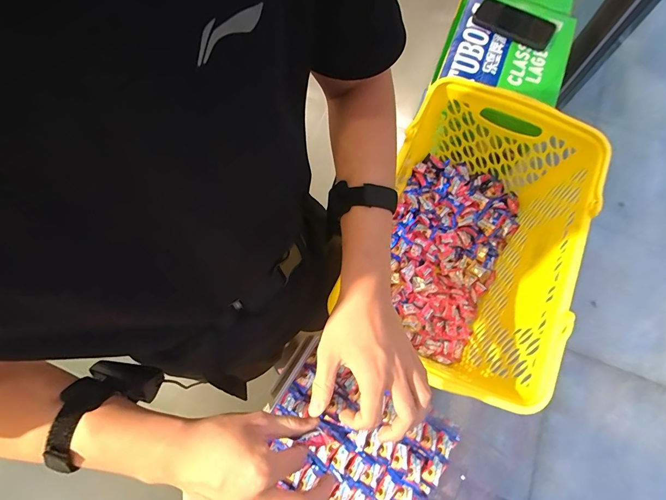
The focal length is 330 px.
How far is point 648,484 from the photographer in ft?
3.82

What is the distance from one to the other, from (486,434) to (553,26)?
1.34 metres

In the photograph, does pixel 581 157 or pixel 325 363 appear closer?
pixel 325 363

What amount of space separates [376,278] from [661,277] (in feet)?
5.78

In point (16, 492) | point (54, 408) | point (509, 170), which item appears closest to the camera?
point (54, 408)

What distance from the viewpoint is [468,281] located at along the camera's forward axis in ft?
2.29

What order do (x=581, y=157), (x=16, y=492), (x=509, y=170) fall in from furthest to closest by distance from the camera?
(x=16, y=492) > (x=509, y=170) > (x=581, y=157)

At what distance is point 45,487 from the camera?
130.6cm

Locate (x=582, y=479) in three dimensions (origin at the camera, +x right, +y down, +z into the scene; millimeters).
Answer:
(878, 809, 1169)

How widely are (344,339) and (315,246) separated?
0.475 ft

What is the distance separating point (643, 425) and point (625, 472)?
0.18 metres

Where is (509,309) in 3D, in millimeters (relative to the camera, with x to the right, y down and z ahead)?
(312, 106, 588)

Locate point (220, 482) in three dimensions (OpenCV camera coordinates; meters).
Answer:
(-0.094, 0.194, 0.278)

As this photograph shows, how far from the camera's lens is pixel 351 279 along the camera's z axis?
31.8 centimetres

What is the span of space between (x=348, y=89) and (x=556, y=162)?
0.47 meters

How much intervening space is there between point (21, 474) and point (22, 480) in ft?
0.07

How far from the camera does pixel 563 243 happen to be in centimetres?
51.6

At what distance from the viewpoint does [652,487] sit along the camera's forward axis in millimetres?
1160

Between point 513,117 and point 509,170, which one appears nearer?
point 513,117

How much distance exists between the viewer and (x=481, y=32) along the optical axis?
657mm

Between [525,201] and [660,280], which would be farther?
[660,280]

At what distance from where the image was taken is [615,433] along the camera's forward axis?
47.86 inches

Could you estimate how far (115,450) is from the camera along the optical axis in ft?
0.92
